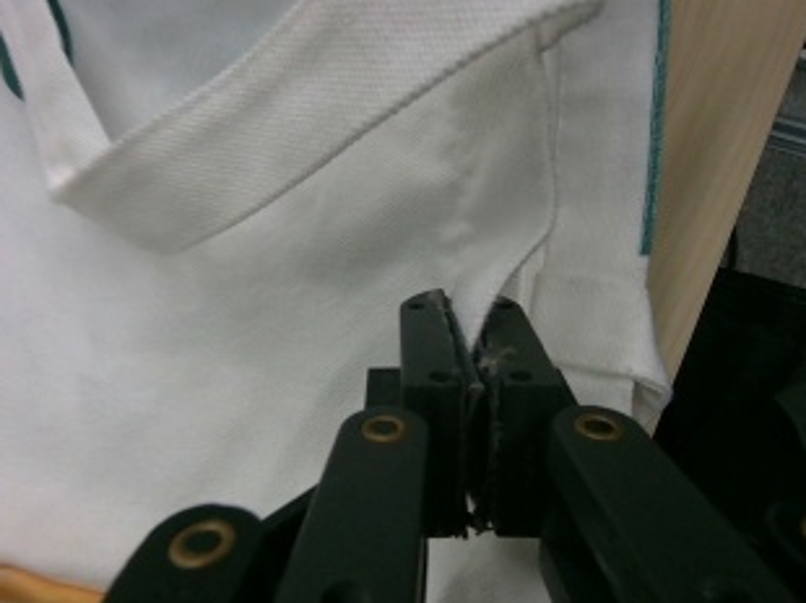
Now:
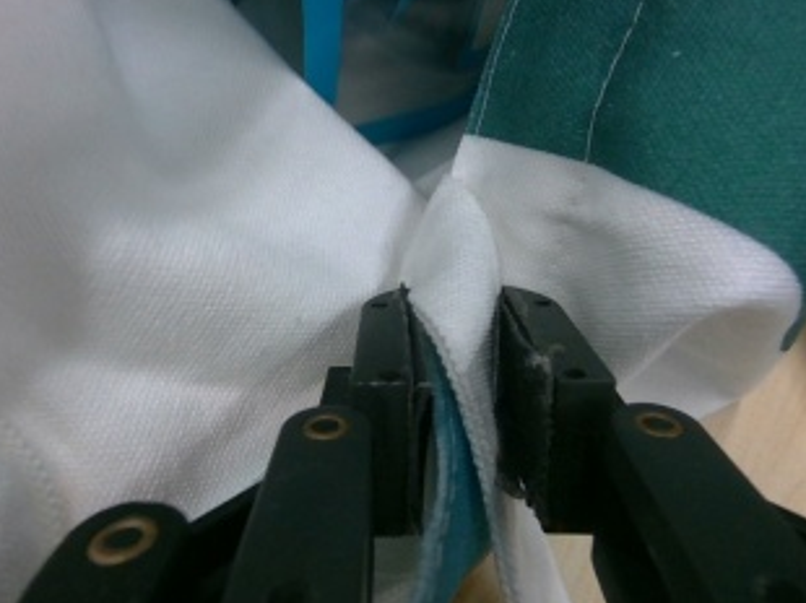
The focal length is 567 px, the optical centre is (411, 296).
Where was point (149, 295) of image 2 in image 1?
out of view
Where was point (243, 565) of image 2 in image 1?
on the gripper
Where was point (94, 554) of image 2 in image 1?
on the gripper
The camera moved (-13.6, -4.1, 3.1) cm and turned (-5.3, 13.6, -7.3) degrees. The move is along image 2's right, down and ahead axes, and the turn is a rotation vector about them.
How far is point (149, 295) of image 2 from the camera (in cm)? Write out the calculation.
In image 1: out of view, so can't triangulate
Depth: about 10.8 cm
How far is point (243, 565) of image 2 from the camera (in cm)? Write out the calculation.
In image 1: it moves with the camera, so can't triangulate
Depth: about 5.1 cm
